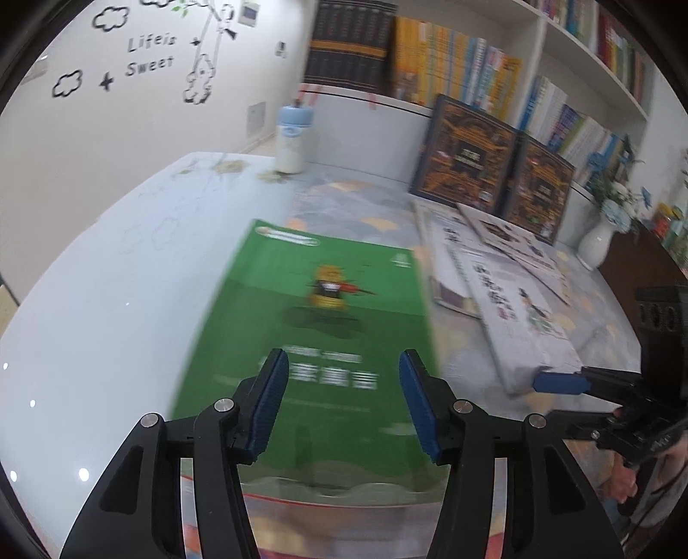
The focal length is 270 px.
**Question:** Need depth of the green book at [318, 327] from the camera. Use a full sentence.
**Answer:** The green book at [318, 327] is at a depth of 18.1cm.

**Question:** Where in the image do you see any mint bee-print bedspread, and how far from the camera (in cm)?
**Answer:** I can't find the mint bee-print bedspread in this picture.

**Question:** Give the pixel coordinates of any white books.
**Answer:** [508, 301]

